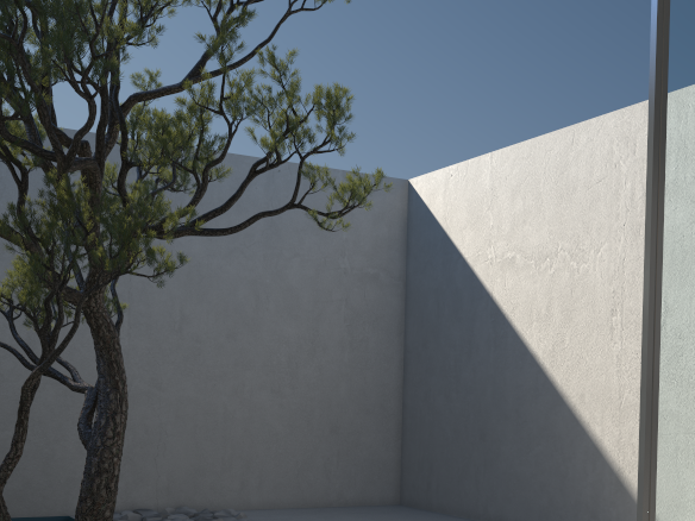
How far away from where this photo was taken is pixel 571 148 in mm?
7075

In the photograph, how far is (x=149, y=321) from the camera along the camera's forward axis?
7979 mm

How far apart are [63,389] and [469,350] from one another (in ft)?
9.74

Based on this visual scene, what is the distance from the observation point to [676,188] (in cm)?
260

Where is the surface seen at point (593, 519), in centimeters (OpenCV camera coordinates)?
(156, 164, 647)

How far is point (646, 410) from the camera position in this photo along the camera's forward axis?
8.16ft

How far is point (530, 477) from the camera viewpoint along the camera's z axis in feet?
23.4

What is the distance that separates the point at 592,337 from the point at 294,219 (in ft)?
9.39

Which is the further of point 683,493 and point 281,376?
point 281,376

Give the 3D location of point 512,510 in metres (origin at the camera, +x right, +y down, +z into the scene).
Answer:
(1.16, 1.77, 7.27)

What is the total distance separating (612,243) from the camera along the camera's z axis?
6.60m

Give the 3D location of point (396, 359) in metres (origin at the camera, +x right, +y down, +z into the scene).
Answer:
(0.41, 0.83, 8.86)

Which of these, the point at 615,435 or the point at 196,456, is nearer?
the point at 615,435

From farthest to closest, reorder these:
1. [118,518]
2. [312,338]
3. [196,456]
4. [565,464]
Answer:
[312,338] → [196,456] → [118,518] → [565,464]

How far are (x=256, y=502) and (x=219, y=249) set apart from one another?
1.98 metres

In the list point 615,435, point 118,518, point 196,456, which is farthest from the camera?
point 196,456

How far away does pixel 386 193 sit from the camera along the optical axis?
8969mm

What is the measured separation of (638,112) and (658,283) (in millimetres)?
4213

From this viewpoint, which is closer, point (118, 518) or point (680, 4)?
point (680, 4)

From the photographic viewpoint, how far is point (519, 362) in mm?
7371

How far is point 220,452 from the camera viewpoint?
26.6ft

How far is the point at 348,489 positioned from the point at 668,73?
6.41 meters

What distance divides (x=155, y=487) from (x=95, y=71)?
4.69 metres
